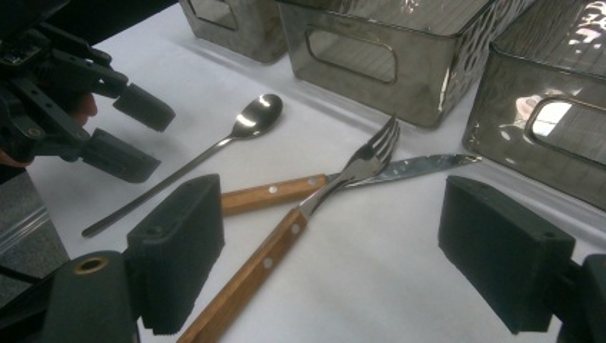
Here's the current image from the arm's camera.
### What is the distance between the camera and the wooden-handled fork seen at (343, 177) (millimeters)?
210

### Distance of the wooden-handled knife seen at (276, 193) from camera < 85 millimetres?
No

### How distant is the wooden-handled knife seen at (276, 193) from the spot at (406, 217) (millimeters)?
85

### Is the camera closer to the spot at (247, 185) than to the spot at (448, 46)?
No

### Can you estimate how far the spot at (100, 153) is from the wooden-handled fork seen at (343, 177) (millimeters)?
153

